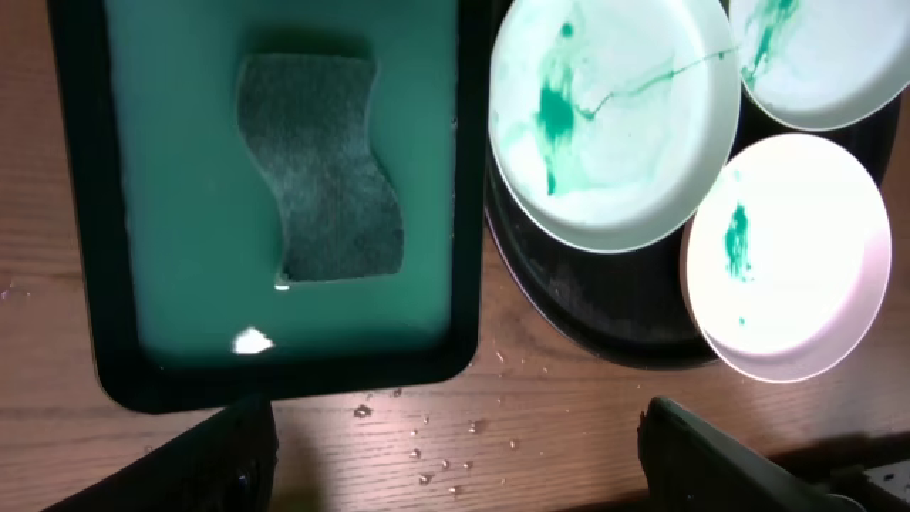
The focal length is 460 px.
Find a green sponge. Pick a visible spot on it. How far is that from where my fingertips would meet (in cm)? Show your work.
Where the fingertips would meet: pixel (453, 420), depth ≈ 9.5 cm
Green sponge: pixel (304, 91), depth ≈ 22.2 cm
Forward = object depth - fingertip depth = 22.2 - 9.5 = 12.7 cm
Right of the fingertips ≈ -7.3 cm
Down from the fingertips ≈ -11.3 cm
Distance = √(forward² + right² + down²) = √(12.7² + (-7.3)² + (-11.3)²) = 18.5 cm
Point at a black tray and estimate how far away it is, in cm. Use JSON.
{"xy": [152, 390], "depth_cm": 23.6}
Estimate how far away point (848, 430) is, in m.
0.460
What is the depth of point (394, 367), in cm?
27.4
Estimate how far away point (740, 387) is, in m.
0.399
